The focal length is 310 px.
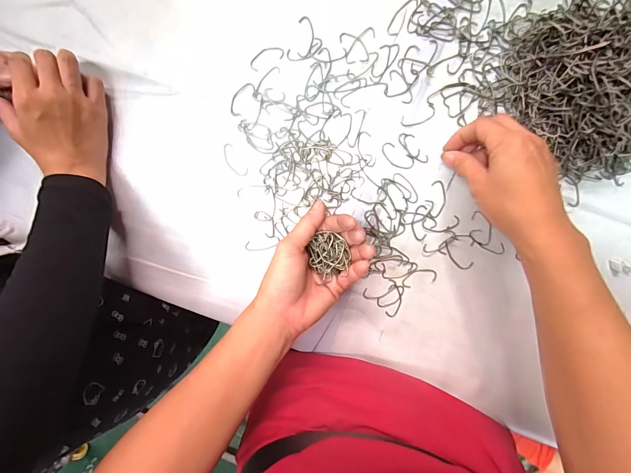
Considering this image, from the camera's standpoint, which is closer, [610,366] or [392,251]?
[610,366]

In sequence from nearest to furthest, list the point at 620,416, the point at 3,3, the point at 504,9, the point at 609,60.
the point at 620,416 < the point at 609,60 < the point at 504,9 < the point at 3,3

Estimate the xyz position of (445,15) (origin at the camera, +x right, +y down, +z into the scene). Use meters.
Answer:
(0.127, -0.216, 0.307)

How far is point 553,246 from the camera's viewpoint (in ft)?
0.746

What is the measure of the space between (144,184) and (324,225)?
8.72 inches

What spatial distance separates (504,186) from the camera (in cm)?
24.1

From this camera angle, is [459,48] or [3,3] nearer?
[459,48]

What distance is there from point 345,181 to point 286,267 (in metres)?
0.124

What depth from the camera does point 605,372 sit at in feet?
0.685

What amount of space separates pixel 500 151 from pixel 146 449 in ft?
1.173

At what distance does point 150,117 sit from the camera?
344 millimetres

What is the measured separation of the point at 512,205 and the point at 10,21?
1.803 feet

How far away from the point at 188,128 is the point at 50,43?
7.08 inches

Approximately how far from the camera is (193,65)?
1.104 ft

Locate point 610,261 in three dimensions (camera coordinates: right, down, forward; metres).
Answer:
(0.307, 0.026, 0.326)

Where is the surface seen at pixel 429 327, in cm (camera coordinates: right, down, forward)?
(12.8, 10.1, 35.0)

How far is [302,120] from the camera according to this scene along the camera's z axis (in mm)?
332

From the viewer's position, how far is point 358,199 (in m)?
0.339

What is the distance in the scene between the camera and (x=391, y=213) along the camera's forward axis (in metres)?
0.338

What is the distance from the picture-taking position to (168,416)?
0.248 meters

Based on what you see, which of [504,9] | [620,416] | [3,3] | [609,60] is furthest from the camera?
[3,3]

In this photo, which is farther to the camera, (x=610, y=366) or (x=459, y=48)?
(x=459, y=48)

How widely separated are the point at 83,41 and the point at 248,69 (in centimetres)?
18.9
